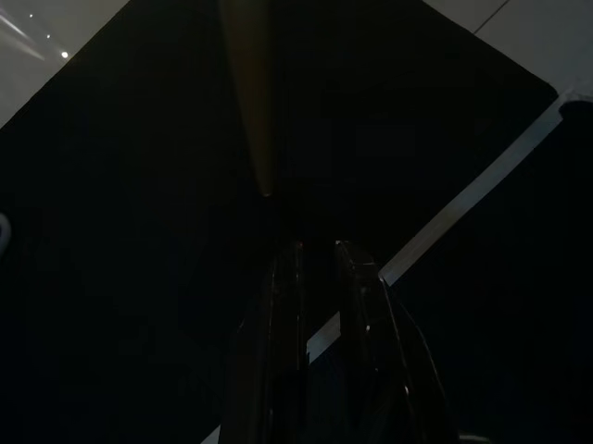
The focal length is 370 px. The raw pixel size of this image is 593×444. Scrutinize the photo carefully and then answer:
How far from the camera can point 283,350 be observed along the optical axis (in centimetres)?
6.6

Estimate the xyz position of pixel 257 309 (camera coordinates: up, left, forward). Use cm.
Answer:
(-1.8, 0.8, 7.6)

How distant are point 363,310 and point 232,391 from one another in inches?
1.14

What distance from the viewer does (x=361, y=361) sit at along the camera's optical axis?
0.069 metres

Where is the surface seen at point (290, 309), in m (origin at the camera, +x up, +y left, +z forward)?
(-0.017, 0.001, 0.074)

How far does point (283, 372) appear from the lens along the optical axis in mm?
63

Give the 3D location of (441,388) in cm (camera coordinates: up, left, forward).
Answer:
(-2.9, -2.6, 6.4)

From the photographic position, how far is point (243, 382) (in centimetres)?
6.3

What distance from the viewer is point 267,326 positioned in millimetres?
70

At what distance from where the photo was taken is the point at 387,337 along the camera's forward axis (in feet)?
0.225

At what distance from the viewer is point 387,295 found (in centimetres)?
7.8

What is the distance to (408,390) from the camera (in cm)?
6.1

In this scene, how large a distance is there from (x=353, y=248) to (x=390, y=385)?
0.039 m

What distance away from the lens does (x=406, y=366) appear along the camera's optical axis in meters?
0.064
